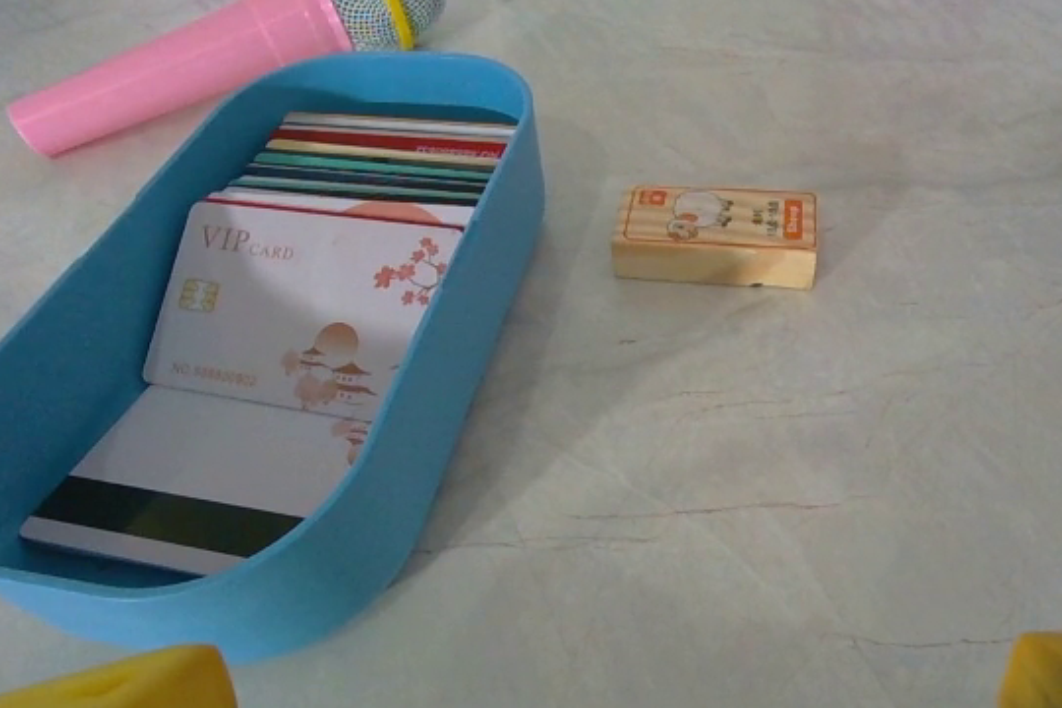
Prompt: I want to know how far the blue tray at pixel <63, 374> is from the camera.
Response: 19.3 centimetres

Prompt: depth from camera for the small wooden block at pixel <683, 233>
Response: 23.5 centimetres

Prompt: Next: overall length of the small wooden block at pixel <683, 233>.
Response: 5.9 centimetres

